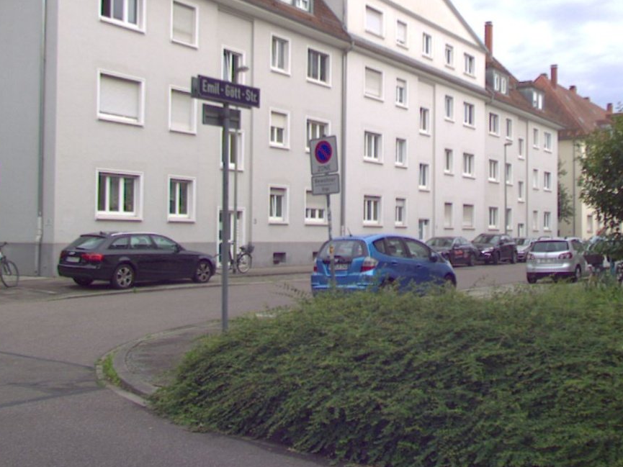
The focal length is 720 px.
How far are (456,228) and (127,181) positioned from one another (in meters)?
23.5

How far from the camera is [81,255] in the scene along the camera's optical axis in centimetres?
1834

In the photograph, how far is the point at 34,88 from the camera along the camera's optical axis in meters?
22.5

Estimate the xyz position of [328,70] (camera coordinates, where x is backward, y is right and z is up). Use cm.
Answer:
(-3273, 81, 729)

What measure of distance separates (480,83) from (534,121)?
913 cm

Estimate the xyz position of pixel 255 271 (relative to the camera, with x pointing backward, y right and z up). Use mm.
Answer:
(-28692, -2165, -1460)

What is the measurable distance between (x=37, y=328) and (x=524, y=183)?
45.5 meters

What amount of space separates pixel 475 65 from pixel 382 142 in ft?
41.3

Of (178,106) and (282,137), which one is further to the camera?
(282,137)

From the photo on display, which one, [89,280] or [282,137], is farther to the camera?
[282,137]

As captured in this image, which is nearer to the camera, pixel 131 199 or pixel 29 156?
pixel 29 156

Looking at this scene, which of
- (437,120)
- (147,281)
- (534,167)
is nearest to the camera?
(147,281)

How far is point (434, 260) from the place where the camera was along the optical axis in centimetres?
1542

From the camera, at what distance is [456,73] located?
42757 millimetres

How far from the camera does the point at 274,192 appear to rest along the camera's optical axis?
30.0m

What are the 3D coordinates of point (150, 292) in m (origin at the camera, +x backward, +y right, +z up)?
(-19.07, -4.18, -1.49)

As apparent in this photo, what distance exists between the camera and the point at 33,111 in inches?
886

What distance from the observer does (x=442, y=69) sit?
135 feet

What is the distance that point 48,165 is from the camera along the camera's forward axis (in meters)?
21.9

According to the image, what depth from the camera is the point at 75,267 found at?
18440 mm

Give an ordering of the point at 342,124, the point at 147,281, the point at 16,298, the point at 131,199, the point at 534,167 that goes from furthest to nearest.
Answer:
the point at 534,167, the point at 342,124, the point at 131,199, the point at 147,281, the point at 16,298

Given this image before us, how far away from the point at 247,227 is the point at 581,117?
51.3 m

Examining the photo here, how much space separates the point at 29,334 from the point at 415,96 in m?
30.5
